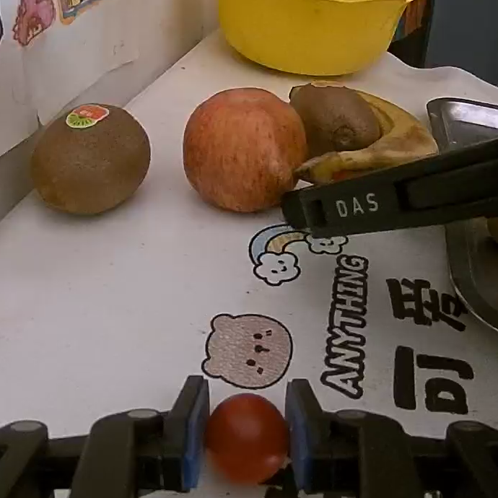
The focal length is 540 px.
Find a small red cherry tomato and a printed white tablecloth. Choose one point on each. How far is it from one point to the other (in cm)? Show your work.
Small red cherry tomato: pixel (246, 442), depth ~ 12.7 cm
Printed white tablecloth: pixel (98, 326), depth ~ 19.5 cm
Offset across the image ~ 5.9 cm
Depth offset = 19.5 - 12.7 = 6.8 cm
Straight-line distance = sqrt(offset across the image**2 + depth offset**2) = sqrt(5.9**2 + 6.8**2) = 9.0 cm
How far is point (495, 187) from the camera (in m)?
0.13
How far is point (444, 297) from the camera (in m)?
0.23
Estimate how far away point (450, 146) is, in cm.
36.5
